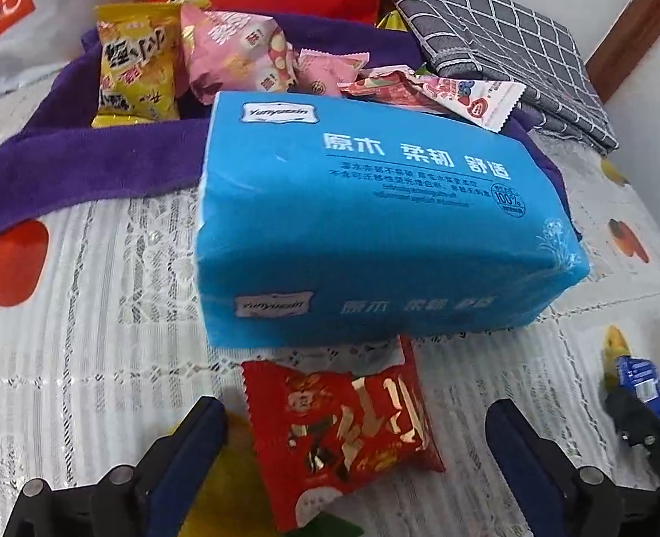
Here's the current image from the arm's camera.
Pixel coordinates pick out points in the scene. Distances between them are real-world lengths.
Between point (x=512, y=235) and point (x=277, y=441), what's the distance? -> 104mm
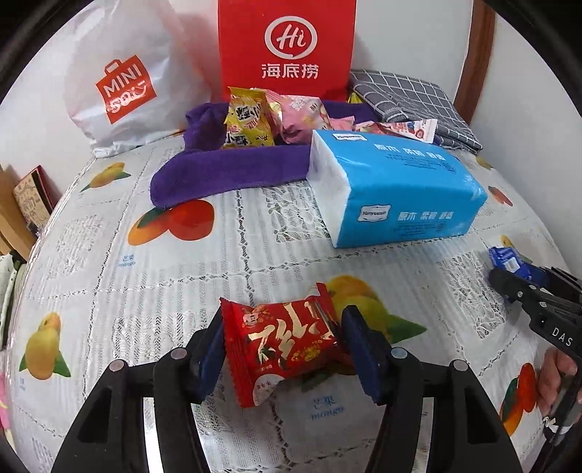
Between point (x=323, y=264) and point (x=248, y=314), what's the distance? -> 70mm
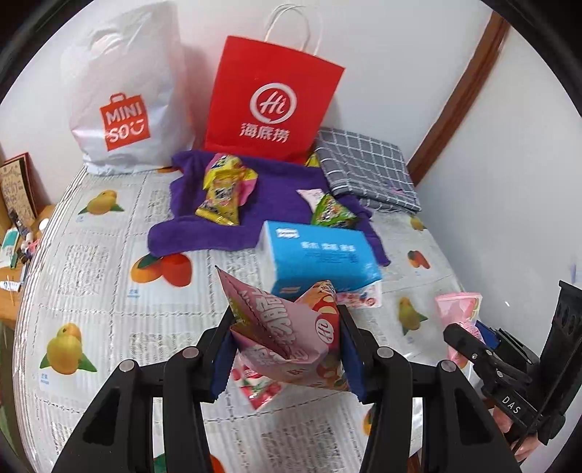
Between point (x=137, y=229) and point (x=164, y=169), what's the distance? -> 168mm
